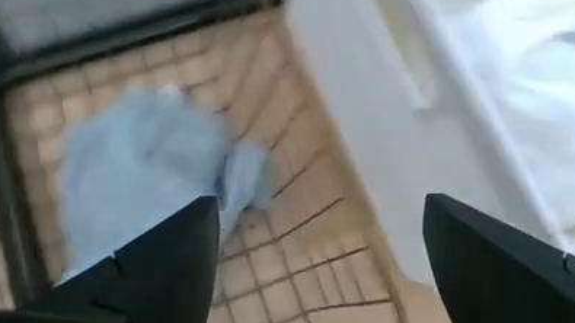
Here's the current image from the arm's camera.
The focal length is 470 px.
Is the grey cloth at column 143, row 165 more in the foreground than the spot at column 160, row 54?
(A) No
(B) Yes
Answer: B
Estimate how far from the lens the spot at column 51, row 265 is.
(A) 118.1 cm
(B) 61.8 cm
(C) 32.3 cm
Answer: C
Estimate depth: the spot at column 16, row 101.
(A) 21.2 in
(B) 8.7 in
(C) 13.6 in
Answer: C
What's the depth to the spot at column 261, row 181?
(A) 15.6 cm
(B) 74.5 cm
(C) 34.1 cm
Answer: C
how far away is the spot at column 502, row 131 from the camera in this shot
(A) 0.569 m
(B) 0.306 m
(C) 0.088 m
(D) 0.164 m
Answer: D
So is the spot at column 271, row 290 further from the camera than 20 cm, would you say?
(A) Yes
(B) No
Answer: A
